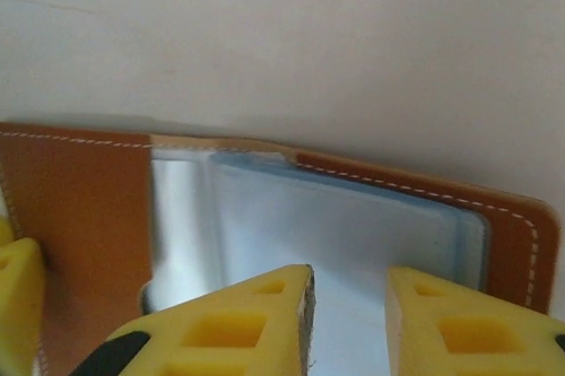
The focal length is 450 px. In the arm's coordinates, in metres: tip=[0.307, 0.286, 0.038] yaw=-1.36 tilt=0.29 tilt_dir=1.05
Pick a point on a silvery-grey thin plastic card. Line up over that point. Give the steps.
Silvery-grey thin plastic card: pixel (322, 218)
Where the gripper would land: (363, 250)
Offset right in the picture: about -0.011 m
Offset up in the picture: about 0.007 m
Picture right, in the arm's axes = (cos(yaw), sin(yaw)) = (cos(-1.36), sin(-1.36)) = (0.209, -0.978)
Picture up, in the arm's axes = (-sin(yaw), cos(yaw)) = (0.978, 0.209)
Move = offset right * picture right + offset up * picture up = -0.011 * (0.209, -0.978) + 0.007 * (0.978, 0.209) = (0.005, 0.012) m
New position = tip + move = (0.307, 0.286) + (0.005, 0.012) = (0.312, 0.298) m
Length of the move = sqrt(0.005^2 + 0.012^2) = 0.013 m
Lined up before moving (within 0.02 m)? 0.013 < 0.02, so yes
